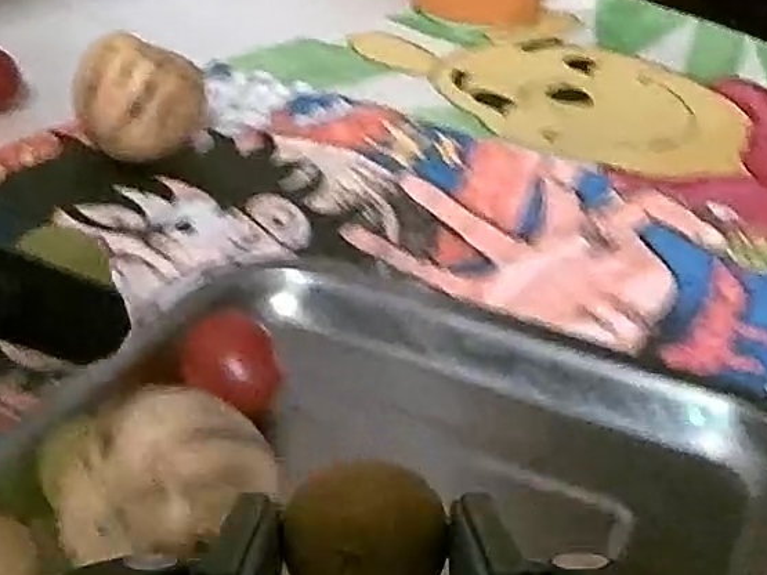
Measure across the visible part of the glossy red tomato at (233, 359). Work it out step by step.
Actual span ≈ 3.1 cm
Endpoints: (187, 332), (280, 386)
Span in pixels = √((280 − 187)² + (386 − 332)²) = 108 px
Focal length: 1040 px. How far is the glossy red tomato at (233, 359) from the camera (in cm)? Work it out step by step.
Distance from the camera = focal length × actual span ÷ span in pixels = 1040 × 3.1 ÷ 108 = 29.9 cm
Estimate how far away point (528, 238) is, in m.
0.37
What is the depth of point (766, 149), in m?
0.48
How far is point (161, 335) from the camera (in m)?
0.31
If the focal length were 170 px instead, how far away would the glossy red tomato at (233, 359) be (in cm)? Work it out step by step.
Distance from the camera = focal length × actual span ÷ span in pixels = 170 × 3.1 ÷ 108 = 4.9 cm
